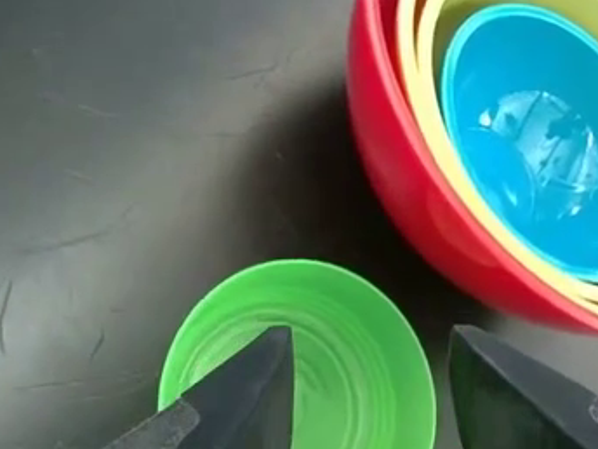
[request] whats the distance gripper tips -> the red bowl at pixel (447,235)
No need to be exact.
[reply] 12 cm.
